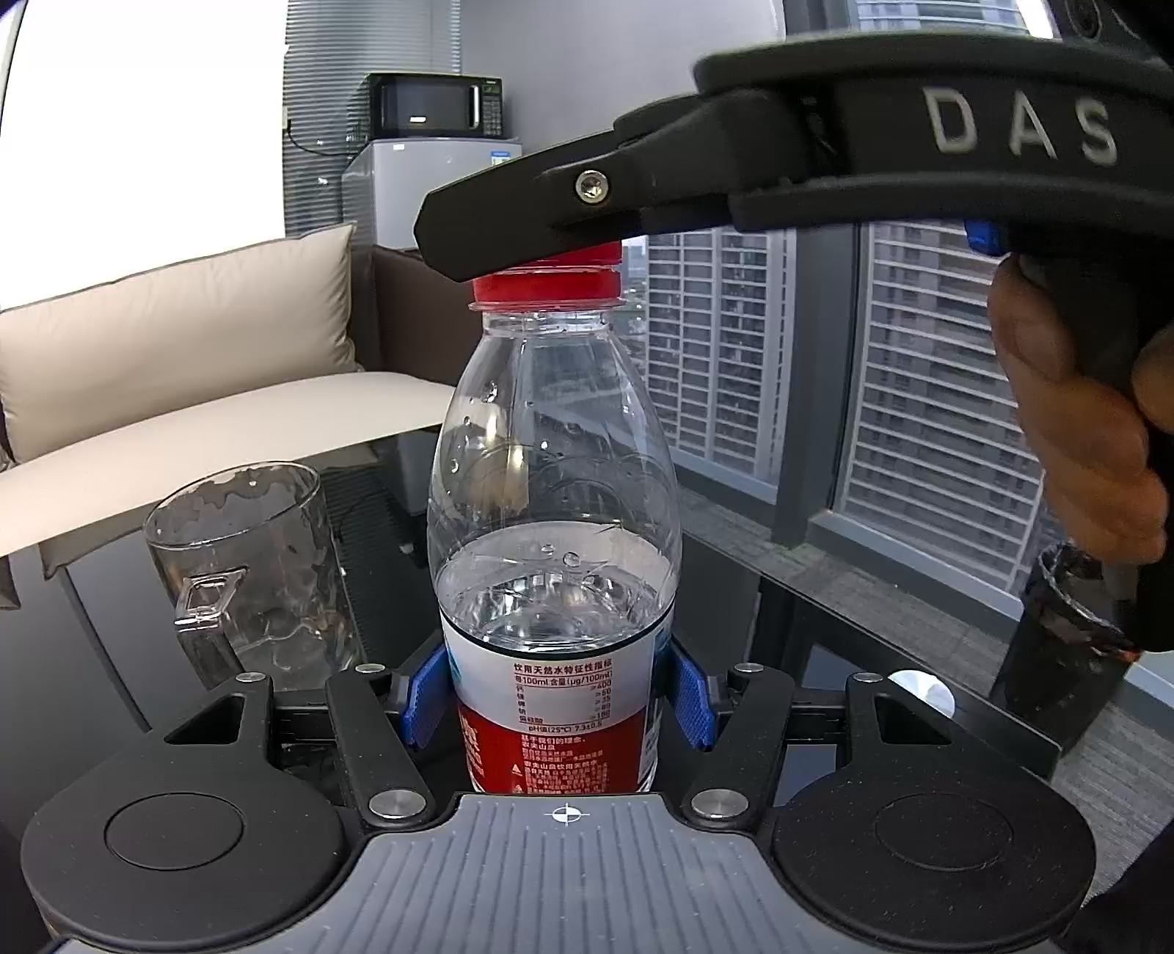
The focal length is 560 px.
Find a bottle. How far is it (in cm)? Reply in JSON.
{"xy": [552, 494], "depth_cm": 10.4}
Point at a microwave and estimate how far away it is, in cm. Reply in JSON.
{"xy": [393, 104], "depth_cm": 124.4}
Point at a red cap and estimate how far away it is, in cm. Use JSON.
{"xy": [572, 279], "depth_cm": 10.0}
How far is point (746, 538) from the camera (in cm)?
125.5
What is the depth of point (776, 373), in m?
1.14
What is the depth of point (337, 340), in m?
1.16
